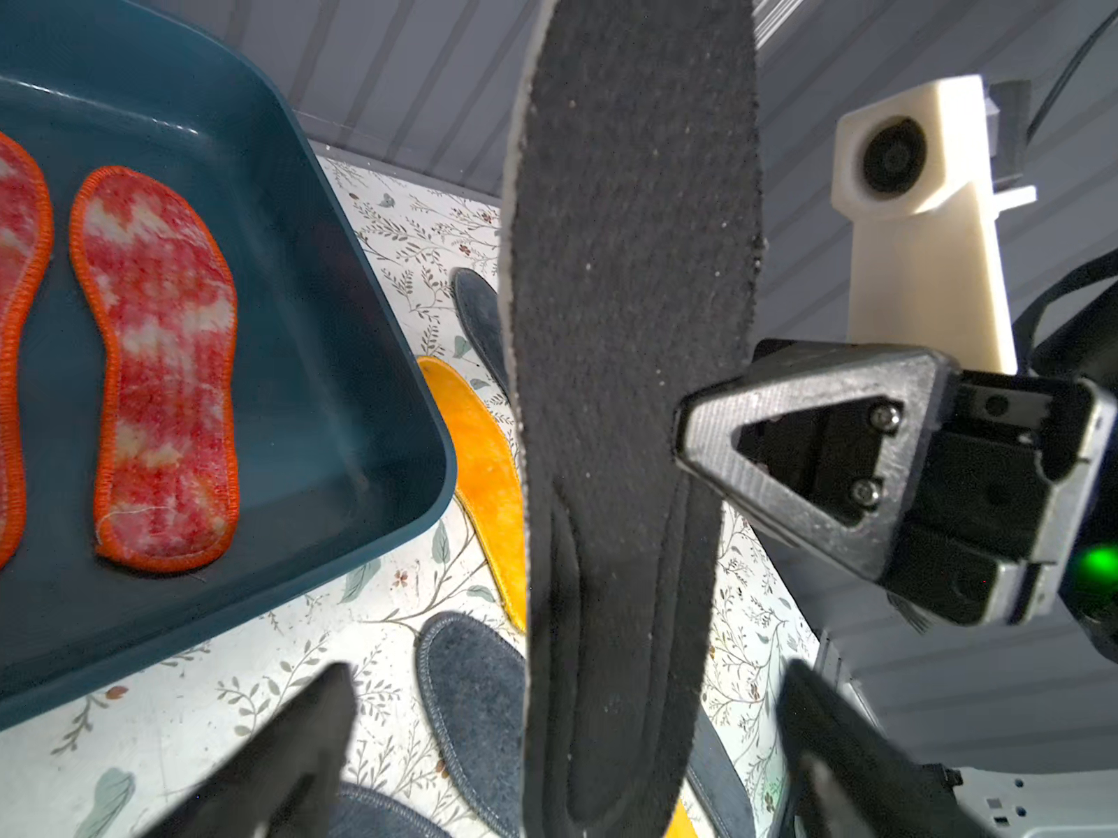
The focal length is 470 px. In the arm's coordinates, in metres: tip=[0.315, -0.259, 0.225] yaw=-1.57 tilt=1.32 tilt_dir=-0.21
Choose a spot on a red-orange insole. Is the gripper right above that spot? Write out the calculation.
Red-orange insole: at (147, 260)
Where the gripper would land: (533, 696)
Gap right in the picture ≈ -0.164 m
Gap up in the picture ≈ 0.219 m
Picture right, in the arm's axes = (cos(yaw), sin(yaw)) = (cos(-1.57), sin(-1.57)) = (0.001, -1.000)
Picture up, in the arm's axes = (-sin(yaw), cos(yaw)) = (1.000, 0.001)
Move = gap right × picture right + gap up × picture up = -0.164 × (0.001, -1.000) + 0.219 × (1.000, 0.001) = (0.219, 0.164) m
New position = tip + move = (0.315, -0.259) + (0.219, 0.164) = (0.534, -0.095) m
Length of the move = √(0.219² + 0.164²) = 0.274 m
Lined up (within 0.02 m)? 0.274 ≥ 0.02, so no
